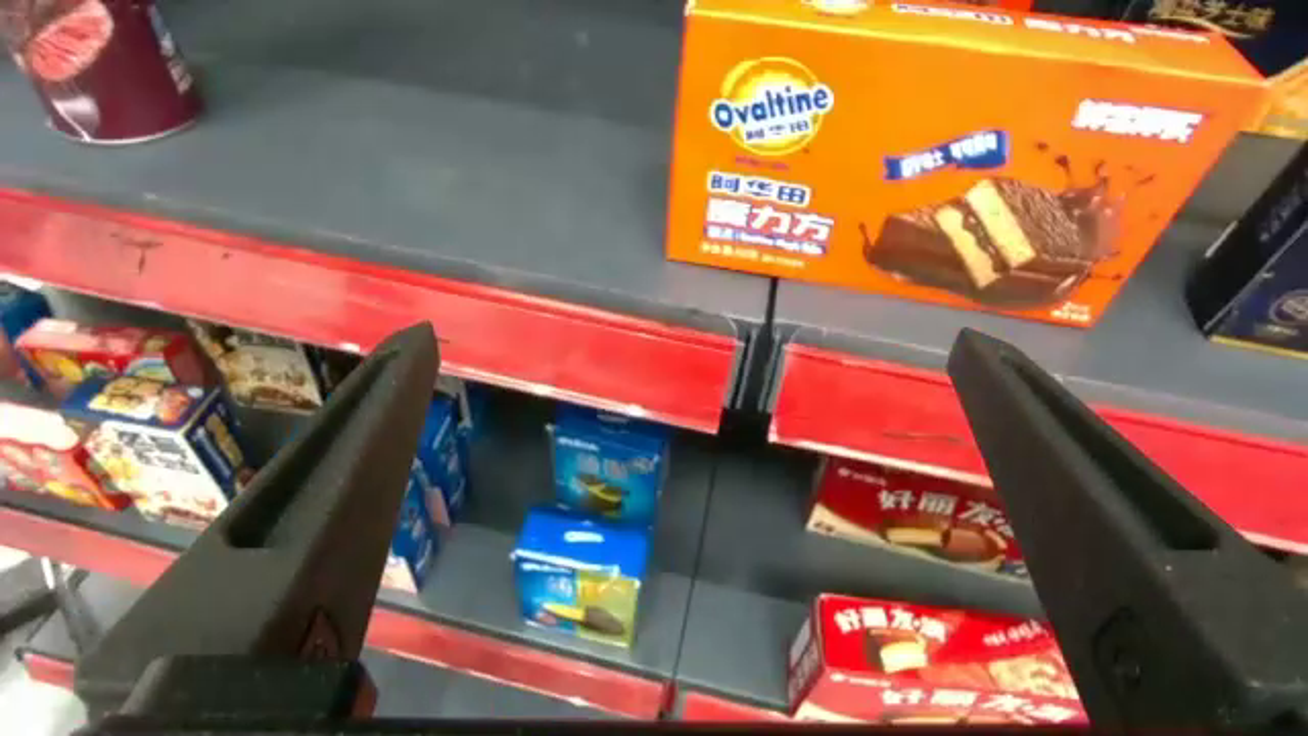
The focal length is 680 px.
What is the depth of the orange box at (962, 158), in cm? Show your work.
Physical span ≈ 15.4 cm
Edges: (676, 124), (1196, 186)
Span in the image = √((1196 − 676)² + (186 − 124)²) = 524 px
Depth = focal length × physical span ÷ span in the image = 680 × 15.4 ÷ 524 = 20.0 cm
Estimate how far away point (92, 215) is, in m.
0.243
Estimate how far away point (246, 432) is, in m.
0.529
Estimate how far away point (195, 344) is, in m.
0.523
